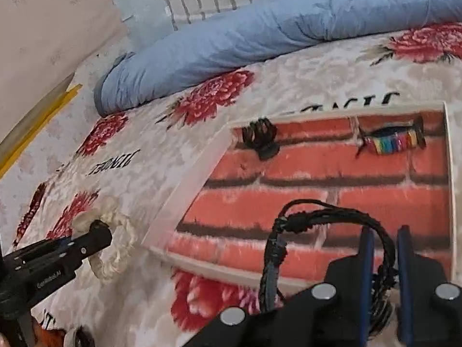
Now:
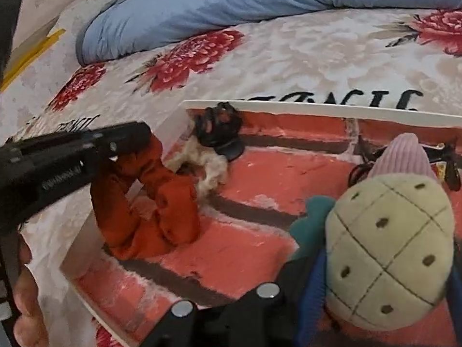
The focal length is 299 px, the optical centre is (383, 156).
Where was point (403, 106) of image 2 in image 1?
[386, 103]
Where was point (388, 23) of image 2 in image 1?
[370, 47]
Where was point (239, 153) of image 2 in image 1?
[276, 151]
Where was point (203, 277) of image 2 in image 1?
[263, 225]
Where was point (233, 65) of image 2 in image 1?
[253, 96]
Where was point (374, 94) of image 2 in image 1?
[365, 98]
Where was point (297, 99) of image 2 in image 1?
[311, 110]
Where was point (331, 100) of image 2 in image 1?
[335, 107]
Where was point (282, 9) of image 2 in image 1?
[283, 48]
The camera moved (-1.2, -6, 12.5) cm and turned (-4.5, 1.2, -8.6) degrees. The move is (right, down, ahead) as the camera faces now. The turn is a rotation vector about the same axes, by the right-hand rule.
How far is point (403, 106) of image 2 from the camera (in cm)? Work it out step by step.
In image 1: (386, 103)
Lens distortion: small
With the camera's turn undone = (386, 103) rotated by (4.5, -1.2, 8.6) degrees = (390, 79)
Shift in y = 79 - 106 = -27 px
Pixels from centre = 79 - 156 = -77 px
Depth = (focal length * move down - pixels from centre * move ahead) / shift = (299 * (-6) - (-77) * 12.5) / (-27) = (-1794 - (-962.5)) / (-27) = -831.5 / (-27) = 30.8 cm
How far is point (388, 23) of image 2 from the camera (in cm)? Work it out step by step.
In image 1: (370, 47)
Lens distortion: too large to triangulate
Depth by eye ~ 49.8 cm
